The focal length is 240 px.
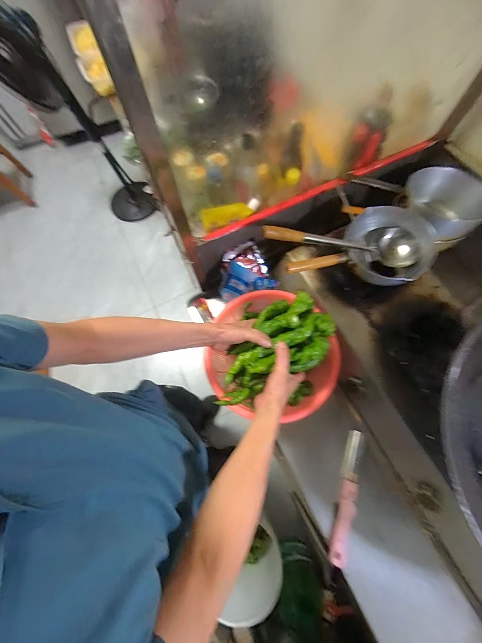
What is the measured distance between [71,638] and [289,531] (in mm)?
1269

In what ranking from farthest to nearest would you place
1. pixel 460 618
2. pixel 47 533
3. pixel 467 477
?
pixel 460 618 → pixel 467 477 → pixel 47 533

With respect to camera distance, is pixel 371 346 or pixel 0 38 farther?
pixel 0 38

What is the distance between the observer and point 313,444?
0.62m

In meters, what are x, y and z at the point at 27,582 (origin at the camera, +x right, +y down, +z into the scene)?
(-0.129, 0.158, 0.146)

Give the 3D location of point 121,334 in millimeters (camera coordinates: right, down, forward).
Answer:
(-208, 22, 419)

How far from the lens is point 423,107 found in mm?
648

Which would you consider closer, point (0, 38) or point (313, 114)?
point (313, 114)

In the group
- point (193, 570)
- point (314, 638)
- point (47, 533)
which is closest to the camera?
point (47, 533)

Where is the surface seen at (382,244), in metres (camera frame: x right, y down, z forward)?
(0.382, -0.206, 0.650)

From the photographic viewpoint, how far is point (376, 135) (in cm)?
62.2

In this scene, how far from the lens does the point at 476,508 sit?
1.371 ft

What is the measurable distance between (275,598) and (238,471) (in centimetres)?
84.3

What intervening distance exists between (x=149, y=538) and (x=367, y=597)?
62.6 centimetres

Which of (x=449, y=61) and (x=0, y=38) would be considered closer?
(x=449, y=61)

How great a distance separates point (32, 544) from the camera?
15.8cm

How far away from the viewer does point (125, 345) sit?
42.0 centimetres

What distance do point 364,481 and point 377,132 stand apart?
0.87 meters

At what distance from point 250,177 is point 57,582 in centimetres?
79.2

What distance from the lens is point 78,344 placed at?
14.42 inches

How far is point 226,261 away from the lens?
70.2 centimetres

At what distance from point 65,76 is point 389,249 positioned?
241.8 centimetres

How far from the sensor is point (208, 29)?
0.85 meters
